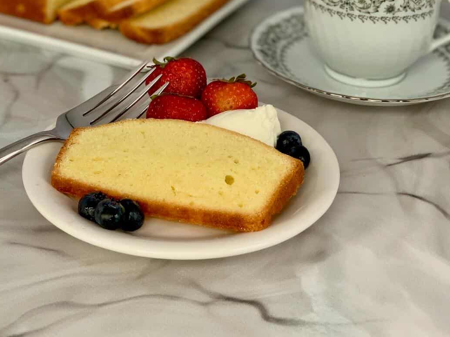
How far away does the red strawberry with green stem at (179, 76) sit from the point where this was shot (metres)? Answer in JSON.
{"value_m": 0.619}
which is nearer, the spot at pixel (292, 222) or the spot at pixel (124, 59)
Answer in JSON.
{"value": "spot at pixel (292, 222)"}
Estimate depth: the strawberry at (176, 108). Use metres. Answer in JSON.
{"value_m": 0.590}
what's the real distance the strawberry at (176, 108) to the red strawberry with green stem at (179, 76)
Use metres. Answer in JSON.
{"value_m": 0.033}
